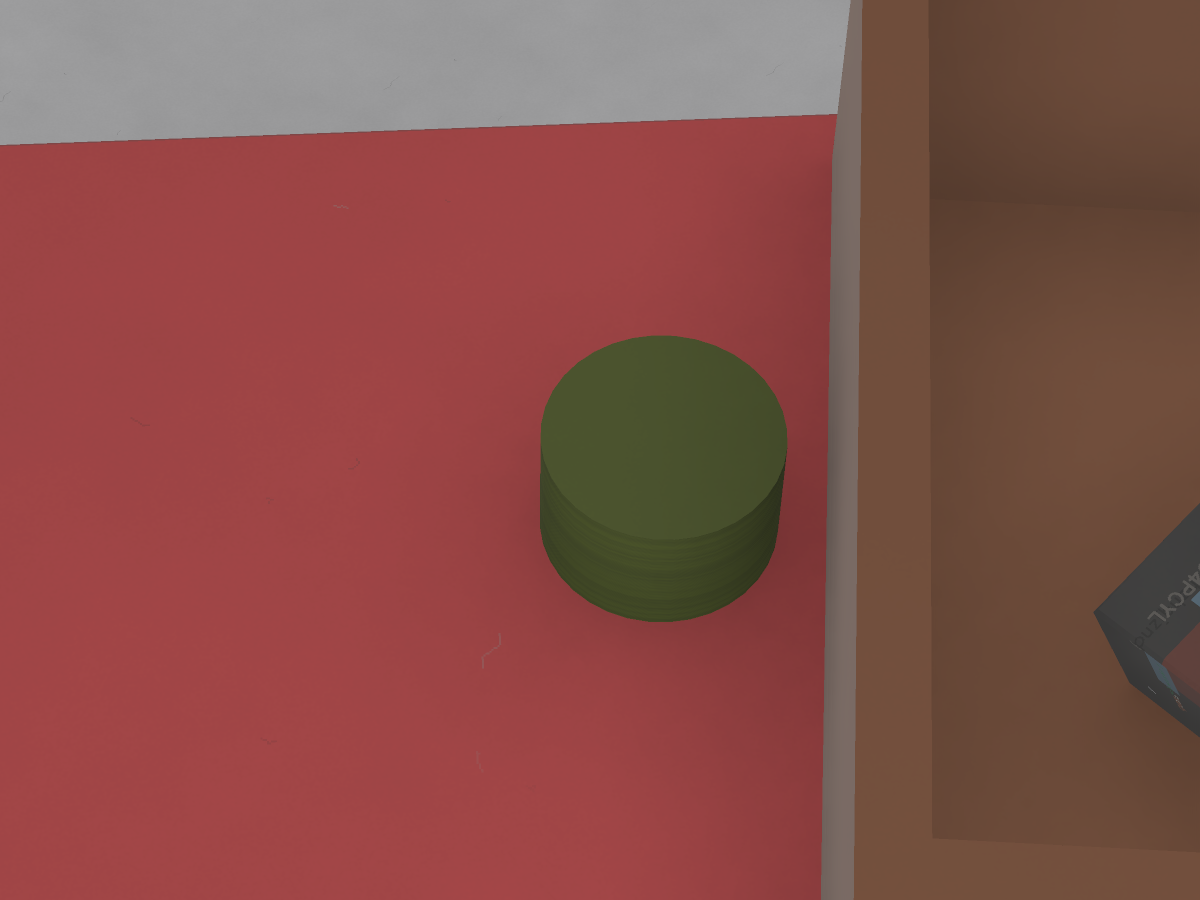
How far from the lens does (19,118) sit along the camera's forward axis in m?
1.231

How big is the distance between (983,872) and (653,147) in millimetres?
215

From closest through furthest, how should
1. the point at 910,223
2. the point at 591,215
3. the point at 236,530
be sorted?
the point at 910,223 < the point at 236,530 < the point at 591,215

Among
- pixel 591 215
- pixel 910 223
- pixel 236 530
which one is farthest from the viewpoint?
pixel 591 215

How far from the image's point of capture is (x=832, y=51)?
4.030 feet

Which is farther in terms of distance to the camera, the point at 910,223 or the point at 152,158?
the point at 152,158

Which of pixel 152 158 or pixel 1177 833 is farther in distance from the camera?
pixel 152 158

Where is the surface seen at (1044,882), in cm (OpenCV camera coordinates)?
(6.5, 6.3, 51.5)

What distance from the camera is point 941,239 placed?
2.205 feet

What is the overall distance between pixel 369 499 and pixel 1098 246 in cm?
14.9

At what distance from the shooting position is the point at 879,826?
0.520 meters

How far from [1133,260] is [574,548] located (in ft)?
0.426

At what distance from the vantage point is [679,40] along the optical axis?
3.997ft

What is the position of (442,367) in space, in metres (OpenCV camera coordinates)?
(-0.029, -0.015, 0.657)

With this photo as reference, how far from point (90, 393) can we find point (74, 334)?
14 millimetres

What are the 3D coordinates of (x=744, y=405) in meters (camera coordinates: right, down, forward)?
(0.026, -0.008, 0.620)

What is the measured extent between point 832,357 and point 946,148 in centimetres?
4.9

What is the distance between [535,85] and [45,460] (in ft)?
1.999

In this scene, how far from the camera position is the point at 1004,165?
66.8 cm

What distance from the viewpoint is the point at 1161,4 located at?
628mm

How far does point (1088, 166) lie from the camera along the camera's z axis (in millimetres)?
667

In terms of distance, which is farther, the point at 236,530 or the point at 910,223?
the point at 236,530

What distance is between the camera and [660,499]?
1.996 ft
